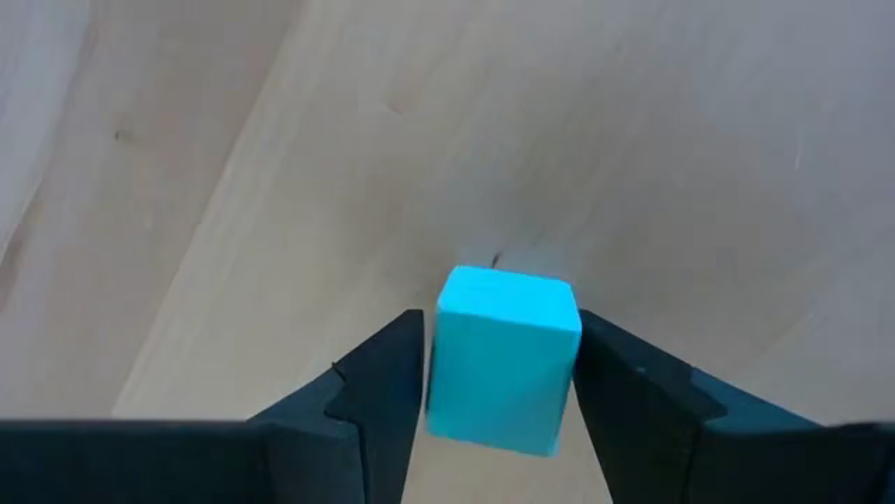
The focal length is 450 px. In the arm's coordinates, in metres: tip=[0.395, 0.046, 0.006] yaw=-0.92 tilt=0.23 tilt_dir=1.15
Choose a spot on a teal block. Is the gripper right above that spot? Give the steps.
Teal block: pixel (499, 356)
Where the gripper would land: (493, 336)
Offset right in the picture ≈ 0.002 m
Offset up in the picture ≈ 0.001 m
Picture right, in the arm's axes = (cos(yaw), sin(yaw)) = (cos(-0.92), sin(-0.92)) = (0.606, -0.796)
Picture up, in the arm's axes = (-sin(yaw), cos(yaw)) = (0.796, 0.606)
Move = offset right × picture right + offset up × picture up = 0.002 × (0.606, -0.796) + 0.001 × (0.796, 0.606) = (0.002, -0.001) m
Target = tip + move = (0.395, 0.046) + (0.002, -0.001) = (0.397, 0.045) m
Length of the move = √(0.002² + (-0.001)²) = 0.002 m
Lined up (within 0.02 m)? 0.002 < 0.02, so yes
